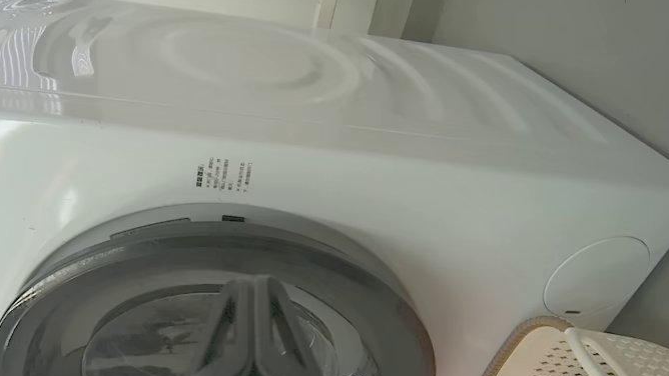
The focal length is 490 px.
- What is the distance between the point at <645, 37> and the point at <79, 215>, measured point to point?
A: 11 in B: 25 in C: 16 in
- B
- Is the point at <548, 178> nearer to the point the photo was taken from than the point at <624, 44>?
A: No B: Yes
- B
- Can you measure the point at <624, 44> to the point at <189, 200>?
A: 11 in B: 22 in
- B
